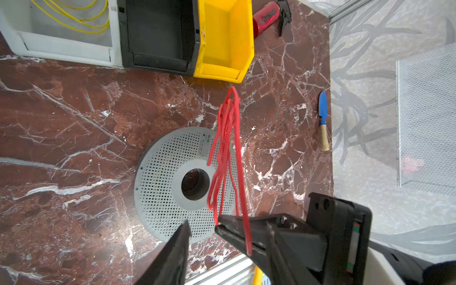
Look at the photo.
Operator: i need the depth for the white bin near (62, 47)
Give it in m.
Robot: 0.223 m
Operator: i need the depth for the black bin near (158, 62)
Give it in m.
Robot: 0.285 m
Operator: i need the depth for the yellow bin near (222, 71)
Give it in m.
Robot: 0.348 m
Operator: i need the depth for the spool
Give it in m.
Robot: 0.263 m
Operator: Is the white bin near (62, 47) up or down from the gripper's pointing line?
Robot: Up
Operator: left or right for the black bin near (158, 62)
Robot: Left
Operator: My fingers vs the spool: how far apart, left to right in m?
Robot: 0.107 m to the left
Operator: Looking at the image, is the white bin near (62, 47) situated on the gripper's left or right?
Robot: Left
